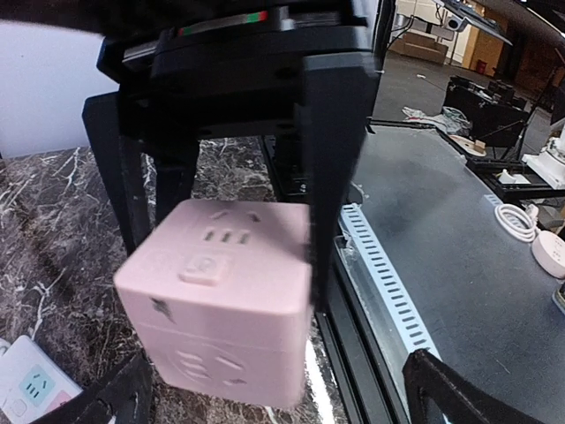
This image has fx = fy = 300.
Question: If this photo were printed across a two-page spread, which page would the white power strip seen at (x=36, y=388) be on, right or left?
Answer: Left.

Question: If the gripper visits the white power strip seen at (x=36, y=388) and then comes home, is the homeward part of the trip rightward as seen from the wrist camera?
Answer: Yes.

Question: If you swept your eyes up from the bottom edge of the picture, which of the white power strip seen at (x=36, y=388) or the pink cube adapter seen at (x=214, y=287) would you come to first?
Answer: The white power strip.

